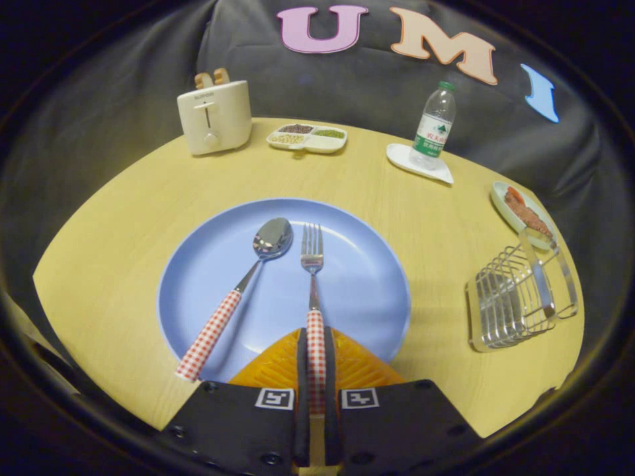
Is the spoon at (x=222, y=315) or is the toaster at (x=214, y=116) the farther one from the camera? The toaster
Say which is more distant from the camera: the fork at (x=313, y=277) or the divided snack dish at (x=307, y=138). The divided snack dish
How far off is the blue plate at (x=368, y=290) from whoever took this picture? Measure in cm. A rough figure will do. 19 cm
quick check: the spot at (x=349, y=211) or the spot at (x=245, y=301) closer to cam? The spot at (x=245, y=301)
I'd like the distance from the camera to the spot at (x=471, y=195). Measure in cm. A rough figure will do. 35 cm
Of the spot at (x=270, y=131) and the spot at (x=378, y=301), which lies nearer to the camera? The spot at (x=378, y=301)
